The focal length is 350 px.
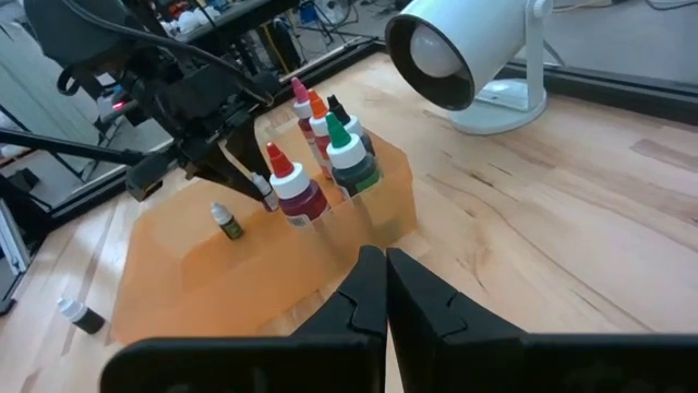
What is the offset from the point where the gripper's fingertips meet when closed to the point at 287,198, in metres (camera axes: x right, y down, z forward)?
(-0.057, -0.019, 0.151)

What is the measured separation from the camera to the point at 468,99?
335 millimetres

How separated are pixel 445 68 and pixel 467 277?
0.205 m

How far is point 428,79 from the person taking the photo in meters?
0.369

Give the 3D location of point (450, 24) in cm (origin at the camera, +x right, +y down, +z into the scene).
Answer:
(8.2, -14.2, 28.6)

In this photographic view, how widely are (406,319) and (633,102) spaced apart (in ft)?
1.183

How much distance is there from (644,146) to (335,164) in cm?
25.1

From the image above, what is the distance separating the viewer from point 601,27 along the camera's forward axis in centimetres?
228.1

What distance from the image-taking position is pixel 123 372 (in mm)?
36

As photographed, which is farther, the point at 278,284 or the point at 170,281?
the point at 170,281

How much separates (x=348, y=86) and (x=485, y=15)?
1.224 feet

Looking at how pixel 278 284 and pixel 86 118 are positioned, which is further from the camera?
pixel 86 118

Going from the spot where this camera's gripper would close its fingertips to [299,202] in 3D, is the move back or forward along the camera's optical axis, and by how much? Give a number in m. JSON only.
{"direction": "forward", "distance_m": 0.151}

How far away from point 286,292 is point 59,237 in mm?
561

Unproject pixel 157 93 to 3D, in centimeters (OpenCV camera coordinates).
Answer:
(-17.1, -9.3, 31.1)

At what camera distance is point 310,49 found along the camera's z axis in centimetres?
437.4

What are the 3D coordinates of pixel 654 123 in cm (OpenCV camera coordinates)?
(26.1, -6.4, 30.0)

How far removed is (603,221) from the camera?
24.8 centimetres

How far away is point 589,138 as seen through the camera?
1.033ft

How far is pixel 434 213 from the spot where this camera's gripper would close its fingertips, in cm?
21.6

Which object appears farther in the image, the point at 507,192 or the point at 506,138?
the point at 506,138

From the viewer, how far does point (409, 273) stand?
0.277 ft

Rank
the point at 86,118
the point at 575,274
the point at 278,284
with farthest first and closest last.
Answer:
the point at 86,118, the point at 278,284, the point at 575,274

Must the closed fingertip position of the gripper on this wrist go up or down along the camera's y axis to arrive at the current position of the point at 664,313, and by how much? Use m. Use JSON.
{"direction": "down", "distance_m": 0.044}

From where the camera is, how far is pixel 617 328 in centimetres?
19.5

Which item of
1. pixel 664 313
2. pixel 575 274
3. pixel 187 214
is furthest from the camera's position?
pixel 187 214

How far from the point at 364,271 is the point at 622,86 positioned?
365mm
